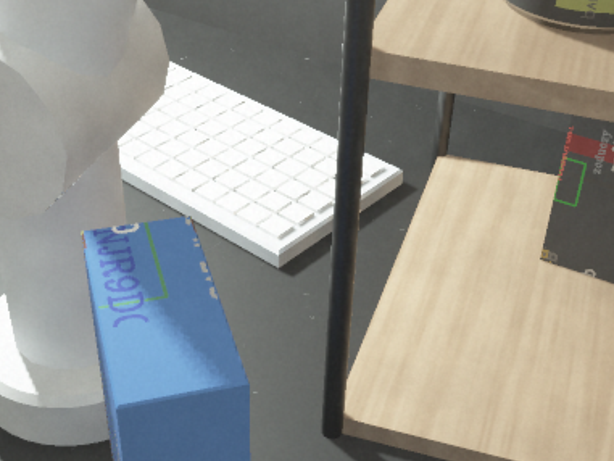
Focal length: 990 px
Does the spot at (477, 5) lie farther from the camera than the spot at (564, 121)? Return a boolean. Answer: false
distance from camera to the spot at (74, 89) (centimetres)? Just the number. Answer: 39.2
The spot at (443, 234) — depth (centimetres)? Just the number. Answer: 62.9
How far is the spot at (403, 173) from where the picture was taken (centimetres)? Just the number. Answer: 70.8
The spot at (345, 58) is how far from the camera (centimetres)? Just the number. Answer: 37.9
